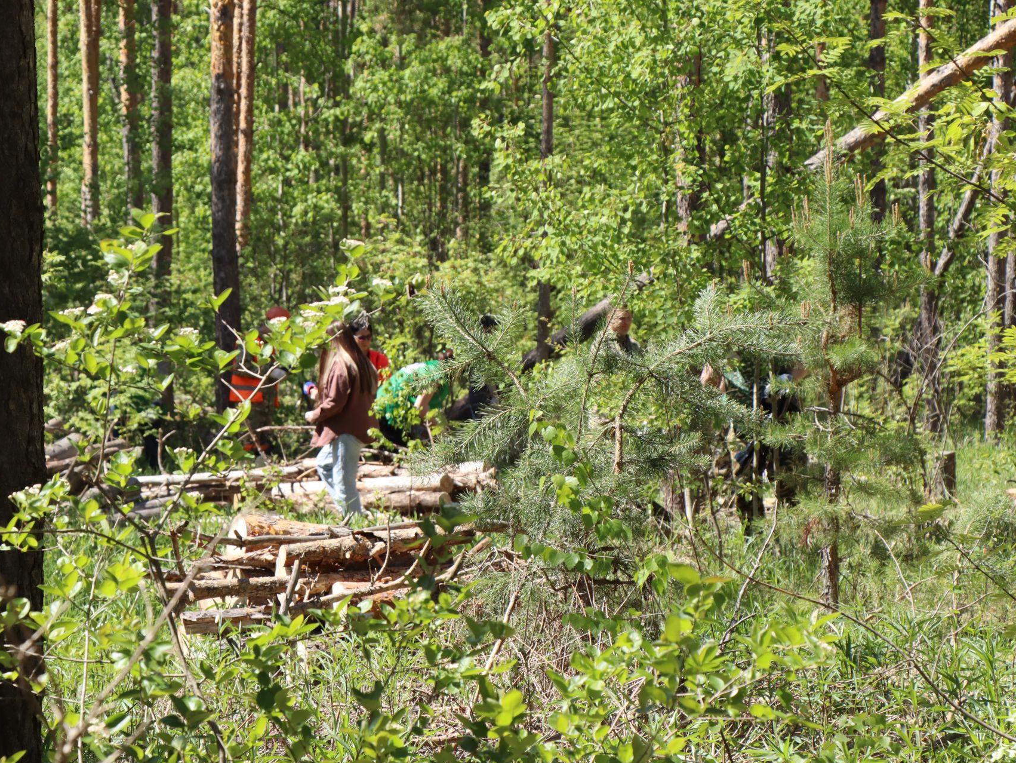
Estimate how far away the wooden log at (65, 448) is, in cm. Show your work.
Edge pixels: (45, 446), (82, 438)
Real span ≈ 39.5 cm
Apparent span = √((82 − 45)² + (446 − 438)²) = 38 px
Focal length ≈ 1990 px
Depth = focal length × real span ÷ apparent span = 1990 × 39.5 ÷ 38 = 2068.6 cm
